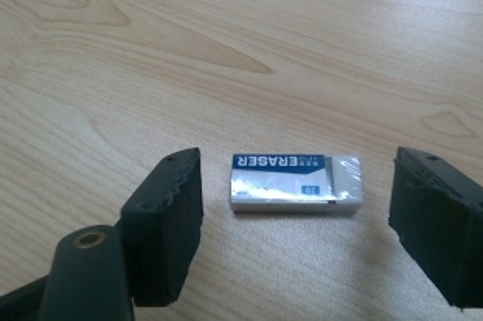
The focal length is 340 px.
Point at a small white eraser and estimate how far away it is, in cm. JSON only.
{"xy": [297, 183], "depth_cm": 10.7}
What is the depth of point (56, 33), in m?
0.154
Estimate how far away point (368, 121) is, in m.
0.133
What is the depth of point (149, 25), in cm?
15.5
